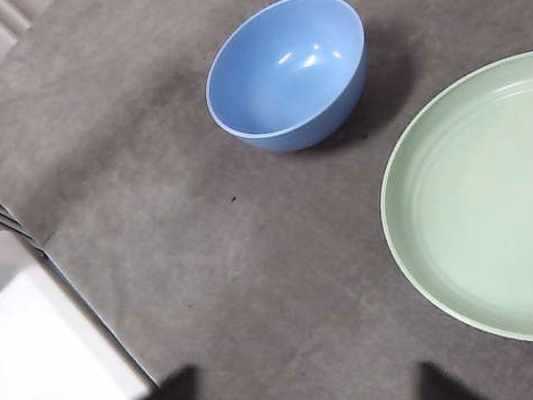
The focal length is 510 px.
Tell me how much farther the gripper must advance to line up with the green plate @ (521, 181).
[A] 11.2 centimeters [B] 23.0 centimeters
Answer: B
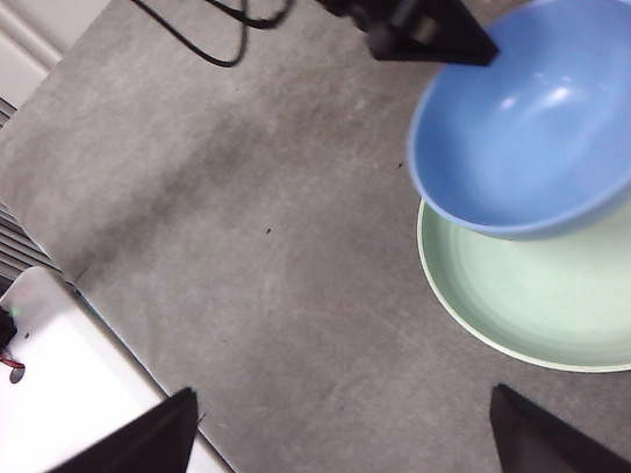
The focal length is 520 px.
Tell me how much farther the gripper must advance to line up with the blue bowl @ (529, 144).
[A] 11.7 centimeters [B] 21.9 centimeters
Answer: B
